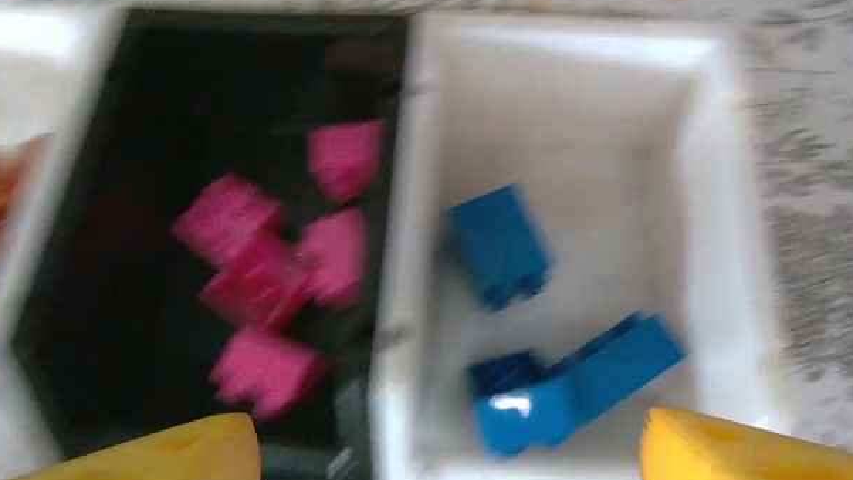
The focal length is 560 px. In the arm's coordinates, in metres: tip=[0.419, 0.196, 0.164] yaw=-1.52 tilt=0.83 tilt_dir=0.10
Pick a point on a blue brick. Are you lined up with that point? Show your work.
Blue brick: pixel (497, 236)
Spot straight below the gripper: (462, 449)
Offset right in the picture ≈ 0.016 m
Offset up in the picture ≈ 0.080 m
Picture right, in the arm's axes = (cos(yaw), sin(yaw)) = (cos(-1.52), sin(-1.52)) = (0.051, -0.999)
Picture up, in the arm's axes = (-sin(yaw), cos(yaw)) = (0.999, 0.051)
Move = offset right × picture right + offset up × picture up = 0.016 × (0.051, -0.999) + 0.080 × (0.999, 0.051) = (0.081, -0.012) m
Goal = tip + move = (0.419, 0.196) + (0.081, -0.012) = (0.500, 0.184) m
Distance to move = √(0.081² + (-0.012)²) = 0.082 m
Lined up (within 0.02 m)? 0.082 ≥ 0.02, so no
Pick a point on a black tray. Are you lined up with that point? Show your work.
Black tray: pixel (209, 94)
Spot straight below the gripper: (462, 449)
Offset right in the picture ≈ -0.112 m
Offset up in the picture ≈ 0.153 m
Picture right, in the arm's axes = (cos(yaw), sin(yaw)) = (cos(-1.52), sin(-1.52)) = (0.051, -0.999)
Picture up, in the arm's axes = (-sin(yaw), cos(yaw)) = (0.999, 0.051)
Move = offset right × picture right + offset up × picture up = -0.112 × (0.051, -0.999) + 0.153 × (0.999, 0.051) = (0.147, 0.120) m
Goal = tip + move = (0.419, 0.196) + (0.147, 0.120) = (0.566, 0.316) m
Distance to move = √(0.147² + 0.120²) = 0.190 m
Lined up (within 0.02 m)? 0.190 ≥ 0.02, so no
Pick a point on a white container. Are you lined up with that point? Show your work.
White container: pixel (616, 121)
Spot straight below the gripper: (462, 449)
Offset right in the picture ≈ 0.074 m
Offset up in the picture ≈ 0.137 m
Picture right, in the arm's axes = (cos(yaw), sin(yaw)) = (cos(-1.52), sin(-1.52)) = (0.051, -0.999)
Picture up, in the arm's axes = (-sin(yaw), cos(yaw)) = (0.999, 0.051)
Move = offset right × picture right + offset up × picture up = 0.074 × (0.051, -0.999) + 0.137 × (0.999, 0.051) = (0.141, -0.067) m
Goal = tip + move = (0.419, 0.196) + (0.141, -0.067) = (0.560, 0.129) m
Distance to move = √(0.141² + (-0.067)²) = 0.156 m
Lined up (within 0.02 m)? 0.156 ≥ 0.02, so no
